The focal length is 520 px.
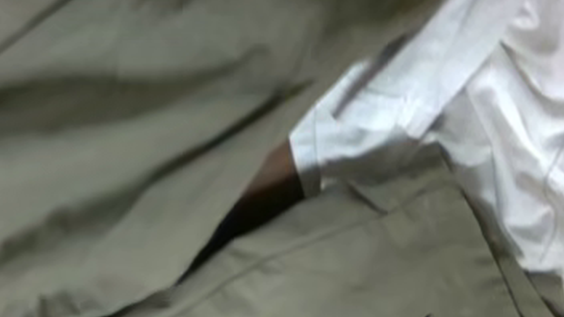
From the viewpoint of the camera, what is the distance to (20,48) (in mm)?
298

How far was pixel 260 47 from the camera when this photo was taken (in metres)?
0.261

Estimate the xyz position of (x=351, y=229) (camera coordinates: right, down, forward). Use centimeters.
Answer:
(3.7, 3.8, 27.6)

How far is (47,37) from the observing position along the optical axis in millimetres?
293

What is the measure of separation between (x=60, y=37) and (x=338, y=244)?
0.629ft

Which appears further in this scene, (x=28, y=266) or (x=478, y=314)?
(x=28, y=266)

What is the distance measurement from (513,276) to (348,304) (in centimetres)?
8.6

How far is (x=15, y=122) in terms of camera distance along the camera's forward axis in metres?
0.297

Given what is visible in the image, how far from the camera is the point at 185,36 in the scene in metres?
0.270

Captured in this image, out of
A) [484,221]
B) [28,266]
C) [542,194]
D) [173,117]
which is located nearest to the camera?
[542,194]

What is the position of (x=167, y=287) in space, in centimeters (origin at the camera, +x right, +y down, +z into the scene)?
(-6.7, 7.5, 30.0)

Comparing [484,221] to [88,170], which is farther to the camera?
[88,170]

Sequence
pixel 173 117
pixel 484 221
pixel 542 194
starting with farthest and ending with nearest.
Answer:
pixel 173 117, pixel 484 221, pixel 542 194

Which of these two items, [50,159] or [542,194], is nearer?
[542,194]

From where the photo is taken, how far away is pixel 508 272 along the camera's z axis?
26.1 cm

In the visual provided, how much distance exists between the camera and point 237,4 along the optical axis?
25.9cm

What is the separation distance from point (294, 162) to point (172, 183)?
2.65 inches

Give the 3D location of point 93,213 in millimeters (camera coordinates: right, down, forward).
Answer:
(-110, 33, 303)

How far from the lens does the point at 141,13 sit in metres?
0.275

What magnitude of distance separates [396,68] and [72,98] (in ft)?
0.584

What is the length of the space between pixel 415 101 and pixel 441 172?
43mm

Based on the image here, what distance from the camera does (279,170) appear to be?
28.1cm

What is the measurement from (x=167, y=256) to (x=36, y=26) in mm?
150
